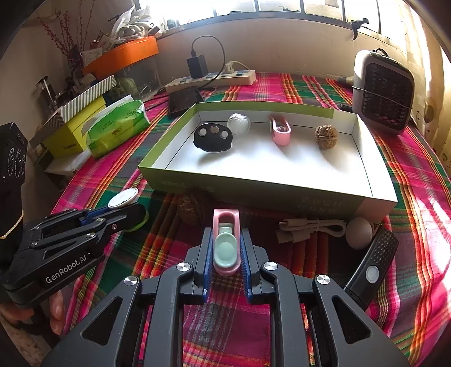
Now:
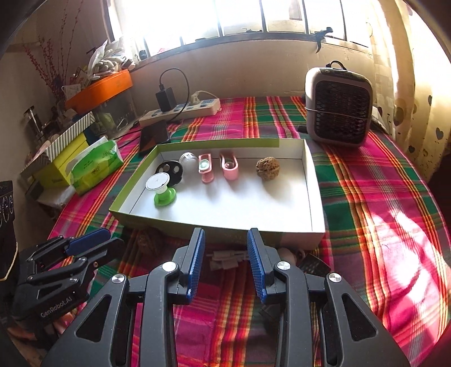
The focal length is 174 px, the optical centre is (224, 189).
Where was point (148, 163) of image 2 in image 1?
[185, 121]
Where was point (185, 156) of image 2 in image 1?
[232, 115]
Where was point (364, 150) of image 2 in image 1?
[402, 139]
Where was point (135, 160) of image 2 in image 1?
[164, 121]
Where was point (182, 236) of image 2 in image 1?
[240, 201]
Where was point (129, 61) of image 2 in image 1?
[156, 28]
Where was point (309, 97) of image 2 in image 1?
[359, 77]
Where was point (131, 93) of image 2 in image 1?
[155, 61]
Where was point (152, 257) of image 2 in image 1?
[196, 225]
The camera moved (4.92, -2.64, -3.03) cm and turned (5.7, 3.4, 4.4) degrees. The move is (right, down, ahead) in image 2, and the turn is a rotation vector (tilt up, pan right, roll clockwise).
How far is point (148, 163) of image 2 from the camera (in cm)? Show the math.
Match in image 1: (185, 121)
Lens distortion: too large to triangulate
Estimated depth ~ 26.0 cm
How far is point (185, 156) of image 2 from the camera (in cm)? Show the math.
Match in image 1: (232, 115)
Lens distortion: too large to triangulate
Estimated depth ~ 24.8 cm
